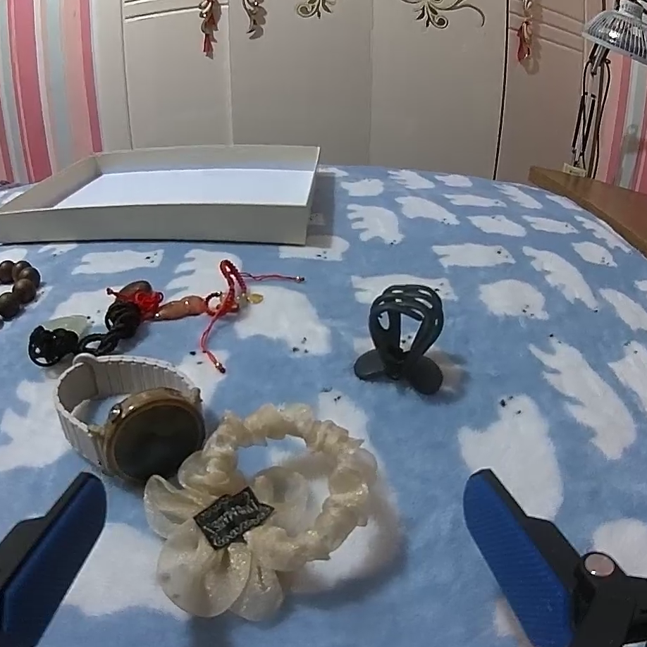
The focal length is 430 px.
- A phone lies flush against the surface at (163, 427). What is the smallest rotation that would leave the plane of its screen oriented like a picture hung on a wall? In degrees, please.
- 13°
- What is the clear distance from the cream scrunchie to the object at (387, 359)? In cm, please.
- 5.9 cm
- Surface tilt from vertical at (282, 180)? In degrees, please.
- 88°
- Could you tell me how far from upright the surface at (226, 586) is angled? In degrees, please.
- 74°
